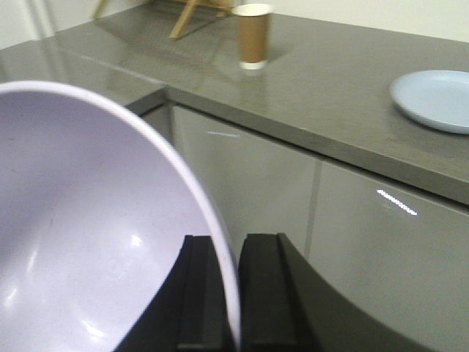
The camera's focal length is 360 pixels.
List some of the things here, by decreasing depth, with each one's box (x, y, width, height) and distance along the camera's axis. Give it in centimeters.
- brown paper cup: [232, 4, 41, 66], 84.9 cm
- light blue plate: [390, 70, 79, 64], 70.6 cm

